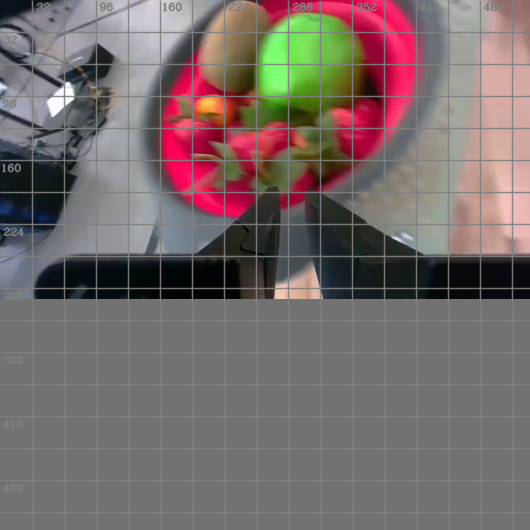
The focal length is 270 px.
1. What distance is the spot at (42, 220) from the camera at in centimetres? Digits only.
191.2
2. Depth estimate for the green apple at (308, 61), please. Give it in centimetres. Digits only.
16.2
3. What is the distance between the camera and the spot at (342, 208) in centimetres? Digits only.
8.5
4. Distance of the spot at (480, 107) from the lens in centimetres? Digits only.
30.0
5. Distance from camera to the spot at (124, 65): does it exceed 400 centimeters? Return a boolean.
False
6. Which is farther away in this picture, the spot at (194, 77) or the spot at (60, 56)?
spot at (60, 56)
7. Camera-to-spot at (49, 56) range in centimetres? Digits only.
322.4
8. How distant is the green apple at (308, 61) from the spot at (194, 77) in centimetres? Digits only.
11.0
